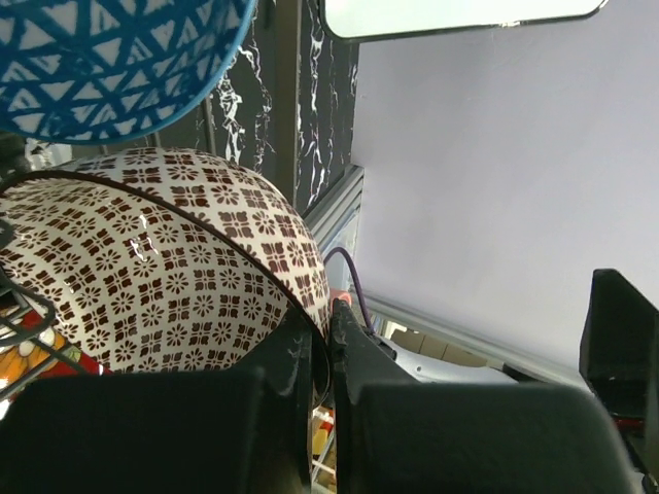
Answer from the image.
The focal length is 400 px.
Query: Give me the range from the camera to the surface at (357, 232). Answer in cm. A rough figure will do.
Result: The camera is 76 centimeters from the surface at (357, 232).
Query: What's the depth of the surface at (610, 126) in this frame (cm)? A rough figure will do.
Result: 48 centimeters.
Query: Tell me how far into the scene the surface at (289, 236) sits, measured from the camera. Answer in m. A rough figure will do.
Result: It's roughly 0.12 meters from the lens.
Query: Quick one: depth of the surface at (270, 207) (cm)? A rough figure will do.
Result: Around 12 centimeters.
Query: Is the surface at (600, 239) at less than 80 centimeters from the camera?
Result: yep
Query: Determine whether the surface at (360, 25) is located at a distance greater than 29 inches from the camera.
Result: nope
